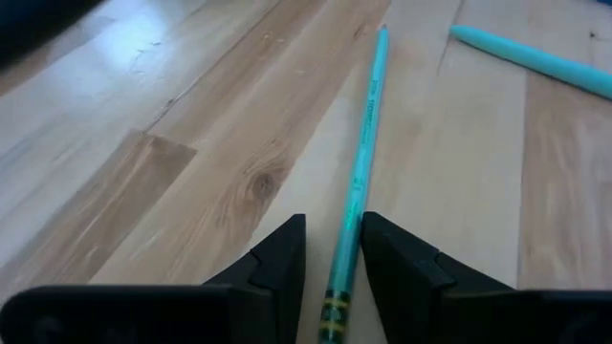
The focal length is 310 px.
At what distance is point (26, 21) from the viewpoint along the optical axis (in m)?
0.207

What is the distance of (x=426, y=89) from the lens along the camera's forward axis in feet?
0.469

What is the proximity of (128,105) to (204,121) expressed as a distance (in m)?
0.043

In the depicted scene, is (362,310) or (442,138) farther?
(442,138)

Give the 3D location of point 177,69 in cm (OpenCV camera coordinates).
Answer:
(-7.0, -5.7, 16.5)

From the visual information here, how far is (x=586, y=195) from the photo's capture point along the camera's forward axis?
0.107 m

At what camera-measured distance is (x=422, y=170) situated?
11.8cm

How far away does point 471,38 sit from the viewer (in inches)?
6.17

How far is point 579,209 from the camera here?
104mm

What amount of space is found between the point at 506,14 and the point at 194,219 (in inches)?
7.77

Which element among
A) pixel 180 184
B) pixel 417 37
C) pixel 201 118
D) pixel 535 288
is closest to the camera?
pixel 535 288

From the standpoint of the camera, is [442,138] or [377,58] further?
[377,58]

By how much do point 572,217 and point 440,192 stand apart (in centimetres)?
4.2

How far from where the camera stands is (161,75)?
0.162 meters

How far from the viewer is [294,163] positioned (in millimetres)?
124

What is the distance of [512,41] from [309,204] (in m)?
0.130

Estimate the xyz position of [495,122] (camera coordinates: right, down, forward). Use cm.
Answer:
(7.8, -2.2, 12.8)

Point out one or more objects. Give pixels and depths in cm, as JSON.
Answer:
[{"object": "thin teal pencil", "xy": [361, 182], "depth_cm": 11.5}]
